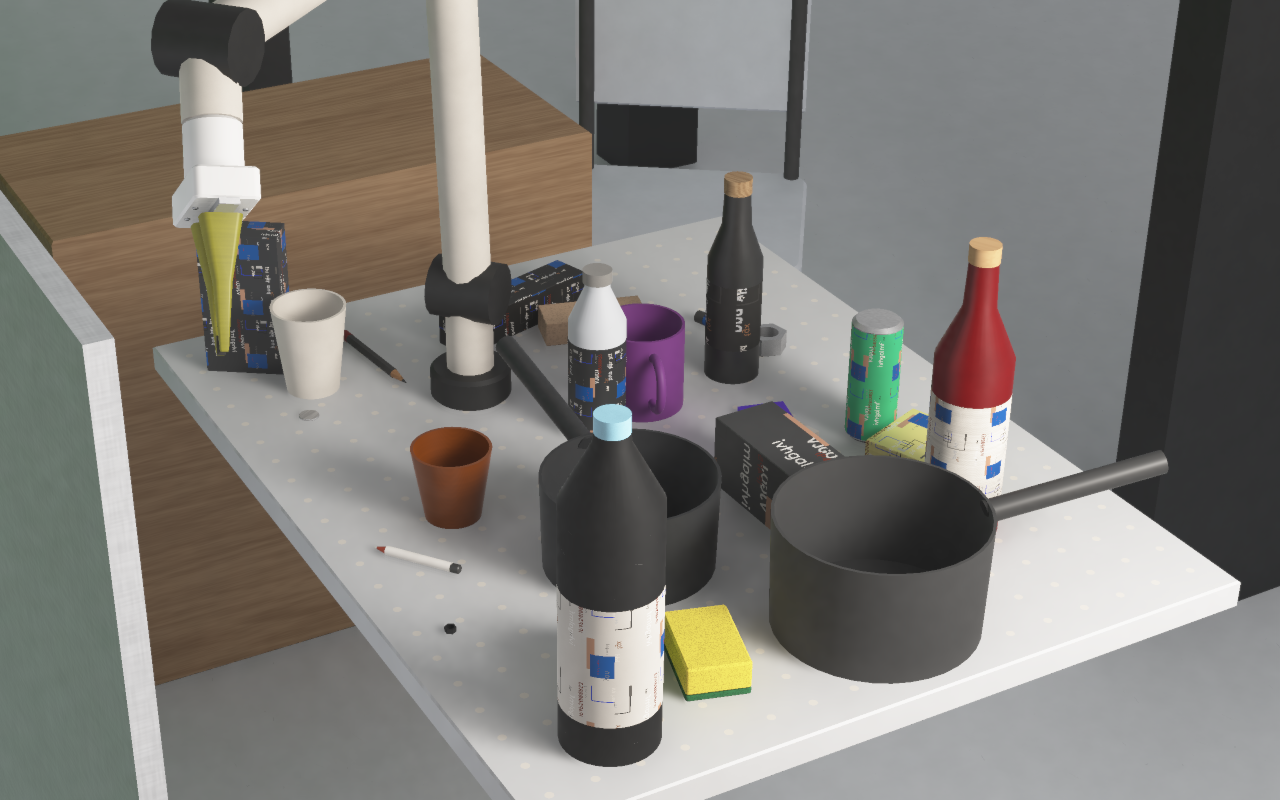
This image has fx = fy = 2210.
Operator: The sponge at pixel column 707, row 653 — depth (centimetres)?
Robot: 191 cm
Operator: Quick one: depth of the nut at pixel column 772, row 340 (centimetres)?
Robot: 245 cm
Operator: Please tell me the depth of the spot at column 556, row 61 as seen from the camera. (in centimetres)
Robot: 588 cm
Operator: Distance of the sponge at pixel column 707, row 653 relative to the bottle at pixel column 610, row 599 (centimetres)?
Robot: 19 cm
